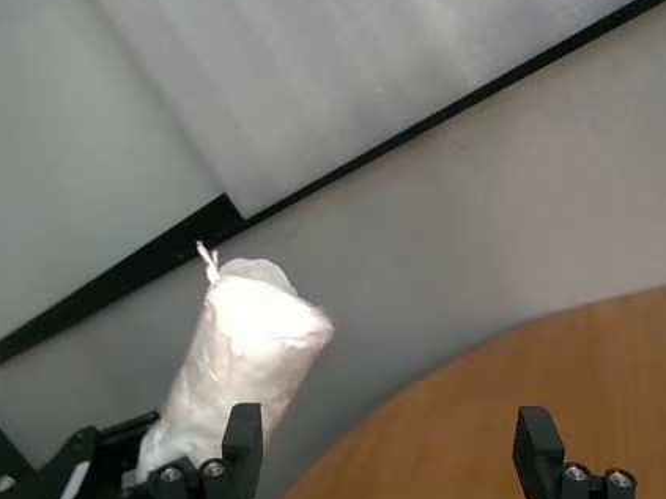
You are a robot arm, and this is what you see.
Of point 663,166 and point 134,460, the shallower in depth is point 134,460.
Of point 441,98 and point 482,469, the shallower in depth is point 482,469.
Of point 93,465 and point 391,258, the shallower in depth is point 93,465.
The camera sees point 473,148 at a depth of 61.0 centimetres.
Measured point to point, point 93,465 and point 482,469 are 31.9 centimetres apart.
